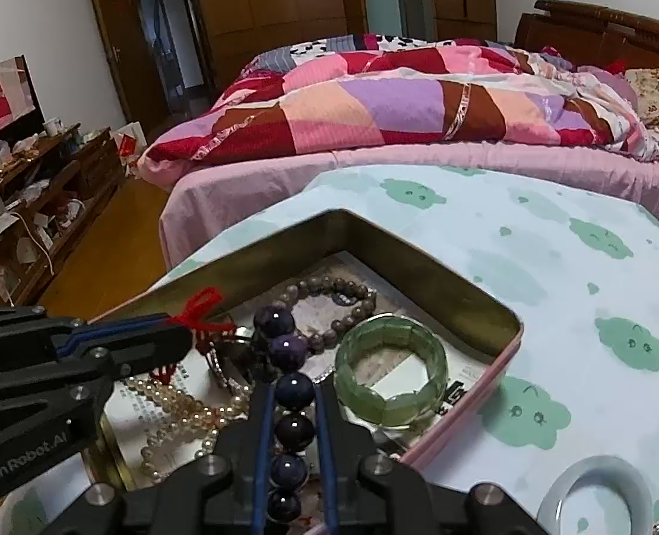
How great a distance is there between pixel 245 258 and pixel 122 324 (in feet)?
0.294

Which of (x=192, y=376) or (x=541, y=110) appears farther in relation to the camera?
(x=541, y=110)

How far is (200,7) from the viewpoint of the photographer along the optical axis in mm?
2347

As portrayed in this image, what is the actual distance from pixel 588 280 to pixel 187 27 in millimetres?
4927

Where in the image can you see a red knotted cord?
(196,308)

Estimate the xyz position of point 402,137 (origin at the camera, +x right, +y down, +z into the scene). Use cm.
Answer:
(17.7, -30.9, 81.4)

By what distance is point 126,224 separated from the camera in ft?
5.328

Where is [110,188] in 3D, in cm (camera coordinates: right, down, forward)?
(-130.7, -51.2, 188.5)

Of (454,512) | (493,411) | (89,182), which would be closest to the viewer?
(454,512)

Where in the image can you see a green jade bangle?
(389, 367)

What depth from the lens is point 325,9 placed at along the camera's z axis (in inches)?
99.16

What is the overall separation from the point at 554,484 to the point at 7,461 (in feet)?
0.711

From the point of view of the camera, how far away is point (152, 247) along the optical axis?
1.437 m

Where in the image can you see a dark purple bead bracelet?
(291, 432)

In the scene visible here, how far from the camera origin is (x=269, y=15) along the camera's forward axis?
2490mm

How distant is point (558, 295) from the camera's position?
22.6 cm

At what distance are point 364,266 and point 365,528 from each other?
7.84 inches

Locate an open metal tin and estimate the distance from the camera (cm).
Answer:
(425,266), 20.3 cm

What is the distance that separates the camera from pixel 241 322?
0.721 ft

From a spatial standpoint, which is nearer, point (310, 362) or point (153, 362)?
point (153, 362)

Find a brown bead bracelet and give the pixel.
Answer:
(336, 290)

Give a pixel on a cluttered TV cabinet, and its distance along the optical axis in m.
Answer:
[21,195], 1.170 m

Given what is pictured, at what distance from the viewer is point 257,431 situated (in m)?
0.085
